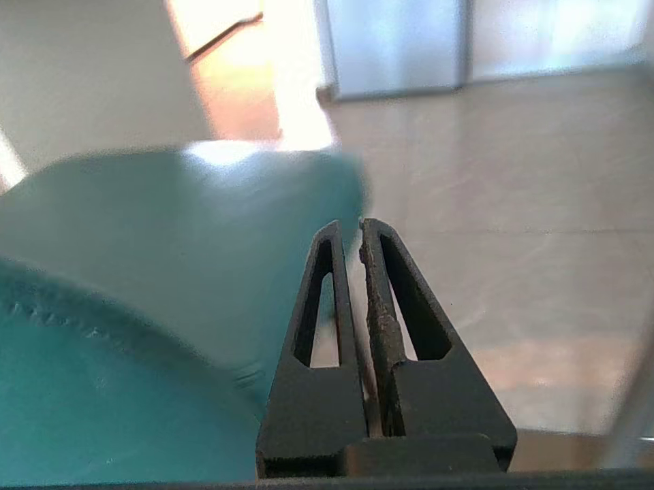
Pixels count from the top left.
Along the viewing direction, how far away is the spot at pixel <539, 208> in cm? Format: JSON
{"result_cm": 128.2}
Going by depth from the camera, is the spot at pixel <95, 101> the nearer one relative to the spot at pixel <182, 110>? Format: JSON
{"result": true}
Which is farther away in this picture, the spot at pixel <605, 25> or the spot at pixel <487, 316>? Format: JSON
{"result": "spot at pixel <605, 25>"}
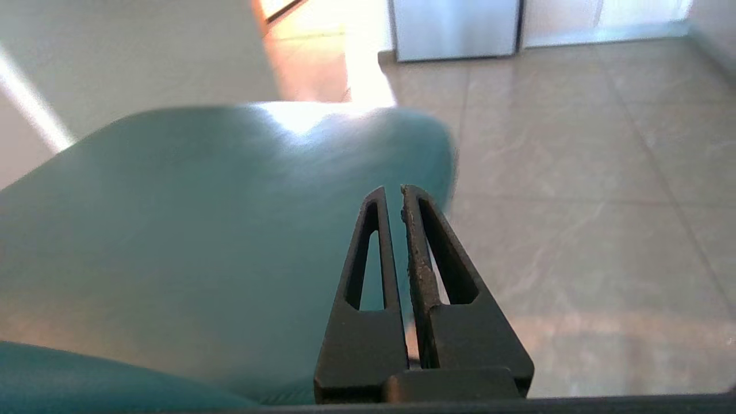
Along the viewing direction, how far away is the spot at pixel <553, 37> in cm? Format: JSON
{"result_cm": 183.4}
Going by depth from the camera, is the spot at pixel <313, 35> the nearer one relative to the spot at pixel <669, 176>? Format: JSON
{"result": false}
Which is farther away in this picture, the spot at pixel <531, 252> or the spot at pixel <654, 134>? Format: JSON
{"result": "spot at pixel <654, 134>"}
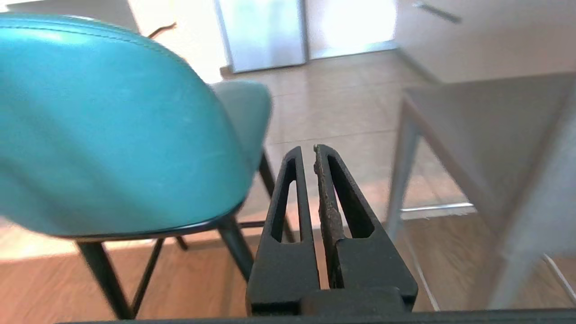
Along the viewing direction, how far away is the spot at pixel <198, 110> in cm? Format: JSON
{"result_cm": 29.0}
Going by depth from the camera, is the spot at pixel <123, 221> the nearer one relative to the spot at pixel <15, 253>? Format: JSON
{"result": true}
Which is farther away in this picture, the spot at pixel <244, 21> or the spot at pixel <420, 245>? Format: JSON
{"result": "spot at pixel <244, 21>"}
